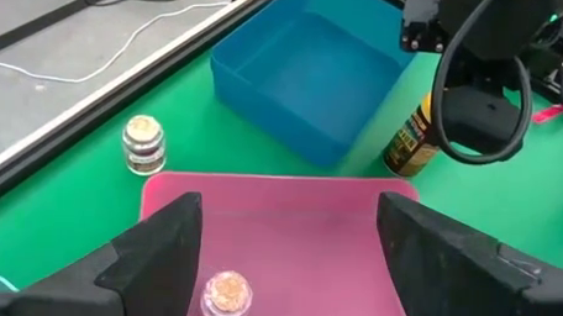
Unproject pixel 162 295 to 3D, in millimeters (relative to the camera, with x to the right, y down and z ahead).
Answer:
(-22, 26, 74)

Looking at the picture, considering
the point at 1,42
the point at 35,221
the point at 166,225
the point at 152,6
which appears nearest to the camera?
the point at 166,225

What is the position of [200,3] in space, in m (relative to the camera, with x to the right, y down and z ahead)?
(-0.383, -0.731, 1.831)

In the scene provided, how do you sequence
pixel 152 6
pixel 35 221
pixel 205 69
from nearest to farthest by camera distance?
pixel 35 221, pixel 205 69, pixel 152 6

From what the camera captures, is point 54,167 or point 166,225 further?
point 54,167

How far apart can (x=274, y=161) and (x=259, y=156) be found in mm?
18

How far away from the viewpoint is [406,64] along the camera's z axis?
0.58 meters

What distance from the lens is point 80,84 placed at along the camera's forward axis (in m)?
1.45

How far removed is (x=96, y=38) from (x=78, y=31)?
87 mm

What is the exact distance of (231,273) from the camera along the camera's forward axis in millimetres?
320

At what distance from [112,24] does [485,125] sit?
1.70 metres

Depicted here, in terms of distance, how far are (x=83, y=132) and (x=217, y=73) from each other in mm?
157

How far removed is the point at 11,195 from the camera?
36.7 centimetres

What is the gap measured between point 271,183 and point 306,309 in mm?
121

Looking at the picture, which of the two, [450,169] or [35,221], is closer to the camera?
[35,221]

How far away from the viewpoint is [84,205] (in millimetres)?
380

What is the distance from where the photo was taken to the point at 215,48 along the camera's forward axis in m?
0.43

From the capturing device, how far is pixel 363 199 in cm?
41.0

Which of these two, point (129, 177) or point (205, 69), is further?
point (205, 69)

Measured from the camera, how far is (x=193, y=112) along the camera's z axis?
463 mm

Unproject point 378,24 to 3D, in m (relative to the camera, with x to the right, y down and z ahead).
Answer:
(0.137, -0.191, 0.570)

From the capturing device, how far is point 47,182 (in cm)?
38.2
